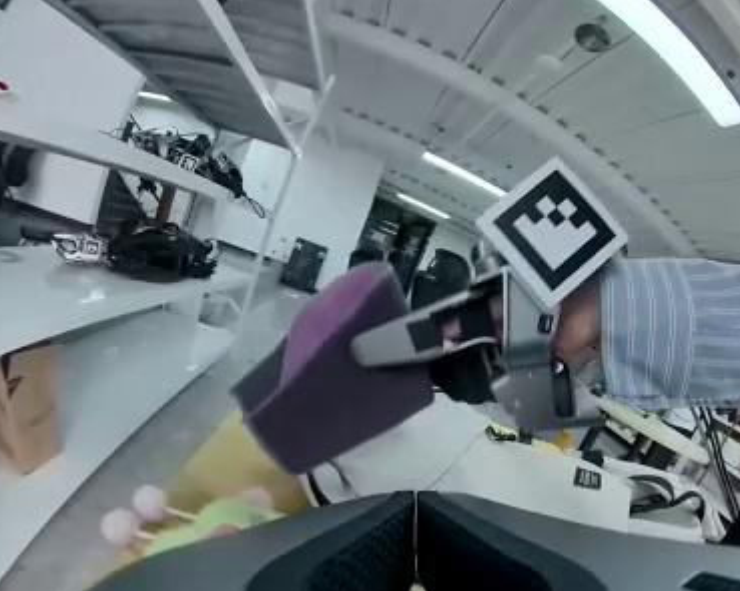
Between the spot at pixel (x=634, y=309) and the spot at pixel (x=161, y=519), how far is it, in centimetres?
It's about 35.2 centimetres.
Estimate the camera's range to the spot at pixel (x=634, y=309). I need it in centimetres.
14.5 centimetres or so.
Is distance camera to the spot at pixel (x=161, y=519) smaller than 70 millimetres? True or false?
False.
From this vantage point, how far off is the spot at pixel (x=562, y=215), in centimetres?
About 14.8 centimetres from the camera.
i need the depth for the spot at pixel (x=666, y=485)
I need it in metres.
The camera is 0.194 metres from the spot at pixel (x=666, y=485).
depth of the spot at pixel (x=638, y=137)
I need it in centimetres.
That's 194.5 centimetres.
